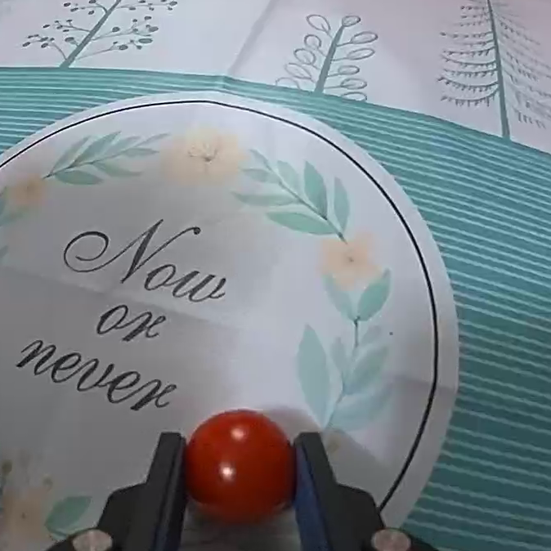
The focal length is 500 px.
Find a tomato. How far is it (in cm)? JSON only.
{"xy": [240, 464], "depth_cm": 11.0}
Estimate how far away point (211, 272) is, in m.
0.157
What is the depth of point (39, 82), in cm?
21.5
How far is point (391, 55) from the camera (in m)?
0.201
